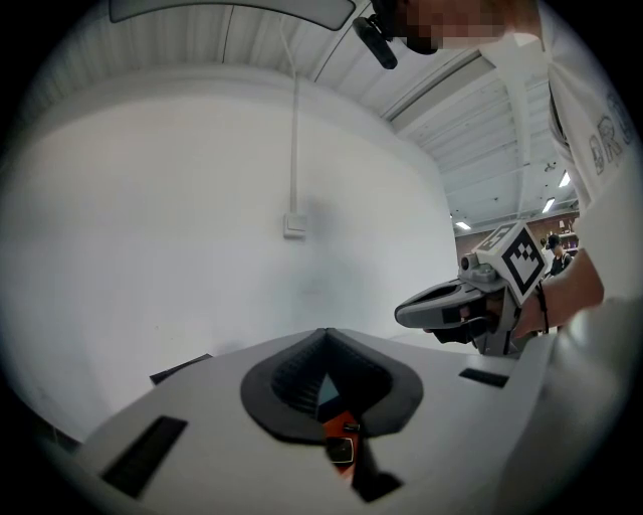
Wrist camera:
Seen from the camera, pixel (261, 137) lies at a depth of 56.2 cm.
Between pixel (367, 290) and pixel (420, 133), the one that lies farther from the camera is pixel (420, 133).
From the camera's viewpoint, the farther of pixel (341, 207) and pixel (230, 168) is pixel (341, 207).
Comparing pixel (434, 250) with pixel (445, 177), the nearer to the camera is pixel (434, 250).
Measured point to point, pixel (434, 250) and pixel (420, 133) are 135.9 cm apart.
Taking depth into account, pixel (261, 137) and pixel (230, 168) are 22.8 cm apart.
